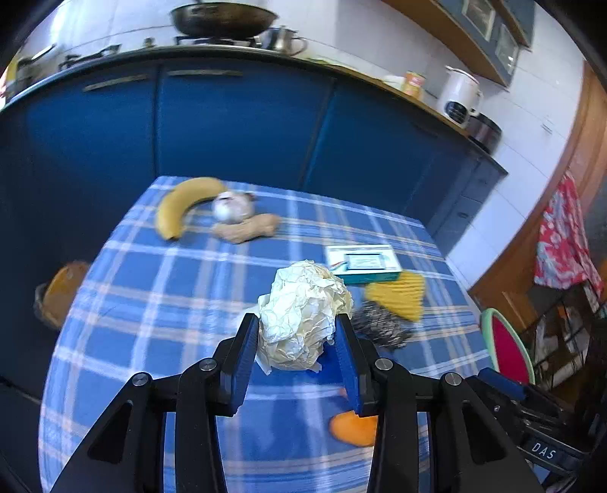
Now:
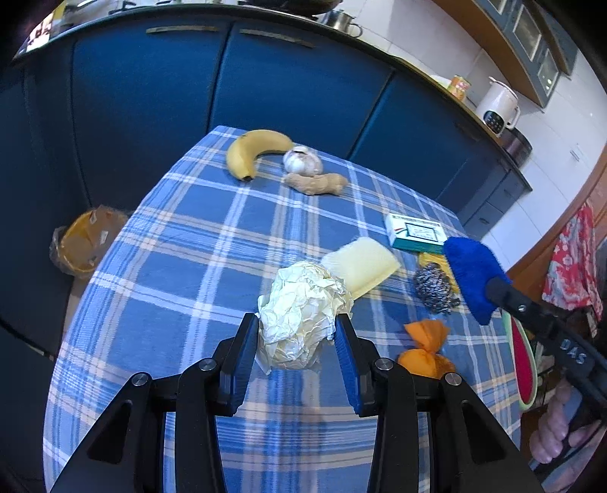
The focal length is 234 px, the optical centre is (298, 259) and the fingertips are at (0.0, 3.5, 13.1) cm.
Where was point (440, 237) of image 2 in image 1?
[388, 262]
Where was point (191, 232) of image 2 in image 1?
[125, 303]
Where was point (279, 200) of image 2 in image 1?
[206, 256]
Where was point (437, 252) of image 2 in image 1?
[387, 280]
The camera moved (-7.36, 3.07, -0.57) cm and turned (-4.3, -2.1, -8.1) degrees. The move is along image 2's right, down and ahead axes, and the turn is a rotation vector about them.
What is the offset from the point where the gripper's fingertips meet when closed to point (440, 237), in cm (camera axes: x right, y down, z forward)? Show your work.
Same point in image 1: (388, 262)
Lens distortion: too large to triangulate
Estimated depth ~ 28.0 cm
Right of the camera ~ 19.6 cm
Down from the camera ~ -3.0 cm
From the fingertips = (right, down, depth) - fingertips = (19.6, -3.0, 28.0) - (0.0, 3.5, 13.1) = (19.6, -6.5, 14.9) cm
If I closed now, would that point be between the fingertips? no
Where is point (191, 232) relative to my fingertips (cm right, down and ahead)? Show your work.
Same point in image 1: (125, 303)
Lens distortion: too large to triangulate
Estimated depth ~ 20.1 cm
Right of the camera ~ -9.9 cm
Down from the camera ~ -2.5 cm
From the fingertips = (right, down, depth) - fingertips = (-9.9, -2.5, 20.1) - (0.0, 3.5, 13.1) = (-9.9, -6.0, 7.0) cm
If I closed now, would that point be between the fingertips? no
